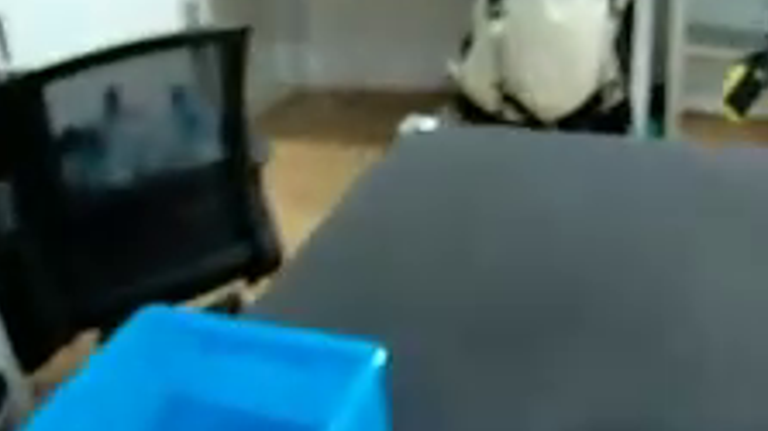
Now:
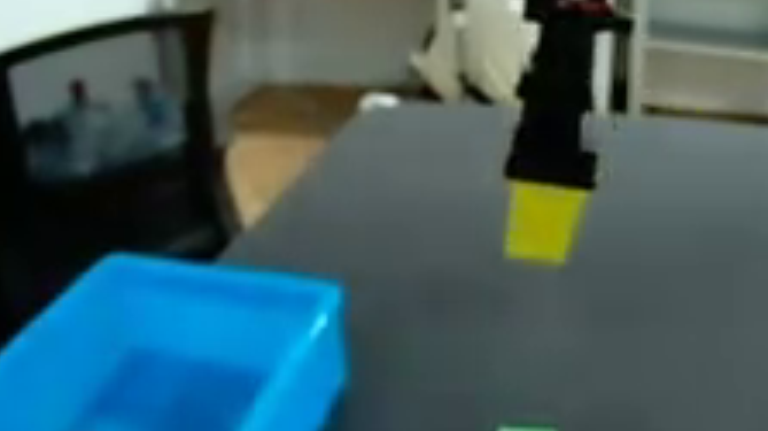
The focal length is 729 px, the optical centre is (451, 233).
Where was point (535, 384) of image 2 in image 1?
[575, 426]
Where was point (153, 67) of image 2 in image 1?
[189, 78]
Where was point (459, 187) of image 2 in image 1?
[501, 221]
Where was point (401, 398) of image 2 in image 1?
out of view
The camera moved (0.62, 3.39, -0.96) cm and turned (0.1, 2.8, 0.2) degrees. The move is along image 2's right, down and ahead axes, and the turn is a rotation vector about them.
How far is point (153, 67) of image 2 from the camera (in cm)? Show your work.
Match in image 1: (189, 78)
Lens distortion: too large to triangulate
Depth: about 110.4 cm
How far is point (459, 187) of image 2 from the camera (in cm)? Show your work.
Match in image 1: (501, 221)
Lens distortion: small
Corrected for the turn = (501, 221) rotated by (-0.1, -2.8, -0.2) degrees = (465, 222)
Shift in y = 222 - 187 = 35 px
Pixels from centre = 222 - 233 = -11 px
Depth = (focal length * move down - pixels from centre * move ahead) / shift = (729 * 3.39 - (-11) * (-0.96)) / 35 = (2471.31 - 10.56) / 35 = 2460.75 / 35 = 70.3 cm
